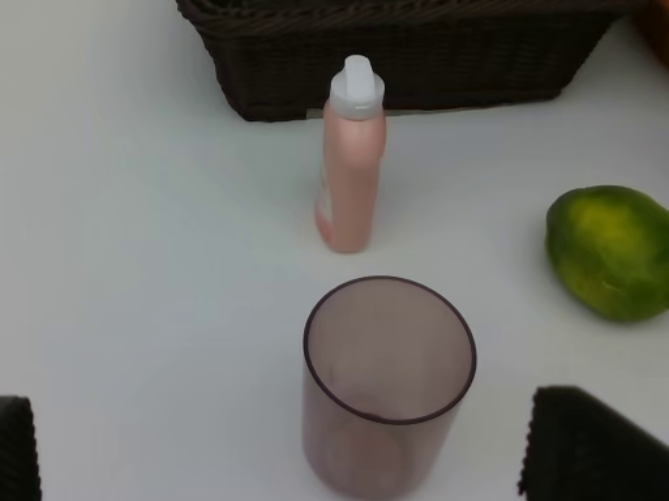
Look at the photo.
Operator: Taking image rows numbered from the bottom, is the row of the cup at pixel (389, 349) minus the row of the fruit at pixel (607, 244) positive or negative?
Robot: negative
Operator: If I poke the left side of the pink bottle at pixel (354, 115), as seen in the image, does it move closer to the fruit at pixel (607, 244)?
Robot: yes
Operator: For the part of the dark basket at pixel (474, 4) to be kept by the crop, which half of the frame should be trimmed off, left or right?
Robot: left
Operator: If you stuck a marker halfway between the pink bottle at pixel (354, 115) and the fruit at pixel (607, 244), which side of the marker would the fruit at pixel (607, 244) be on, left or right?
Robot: right
